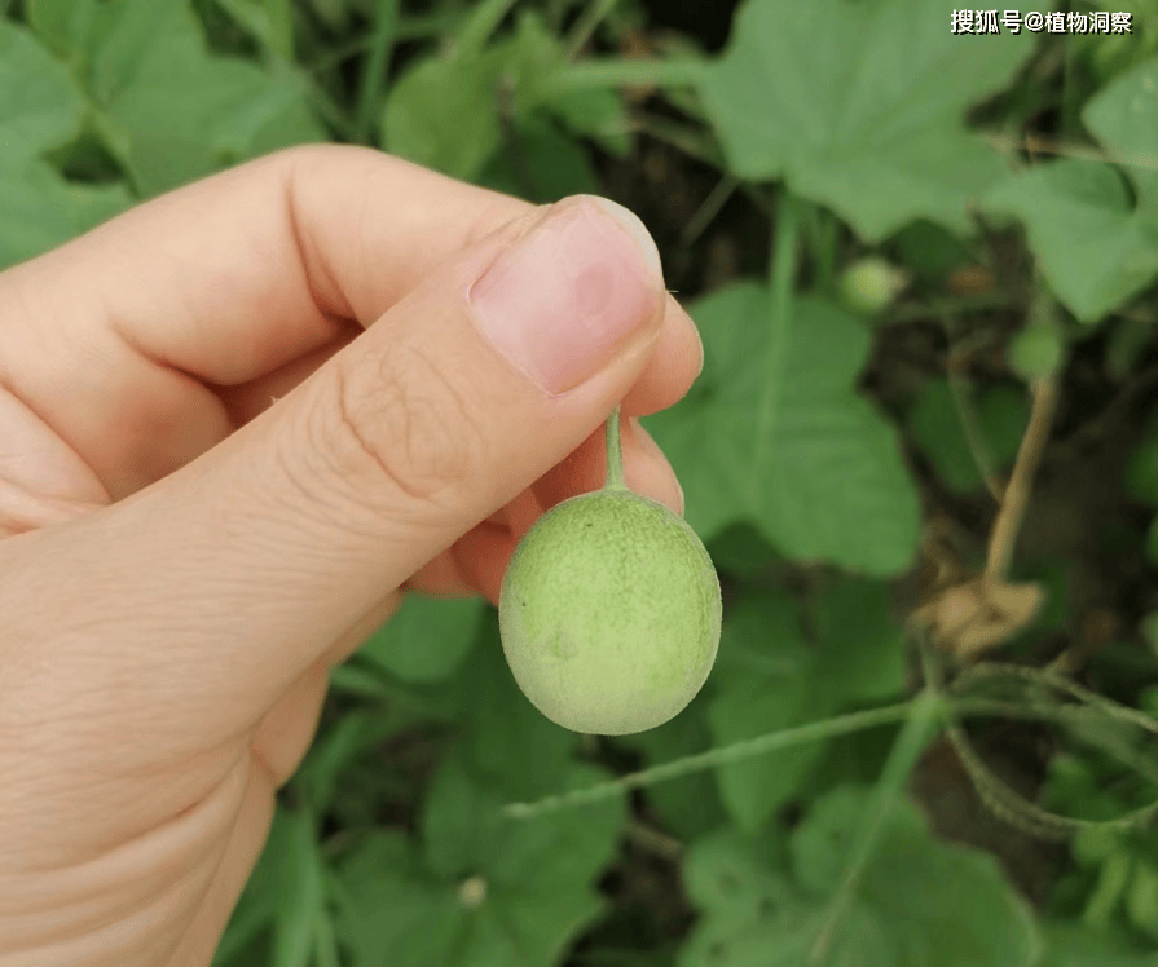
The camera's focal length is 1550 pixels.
For this image, determine the depth of the green leaf at (806, 445).
20.5 centimetres
what is distance of the small green fruit at (610, 613) to the camera
13.0 centimetres
Range to point (1046, 489)?
24.6 centimetres
How far from the camera would you say point (749, 314) is?
20.8 centimetres
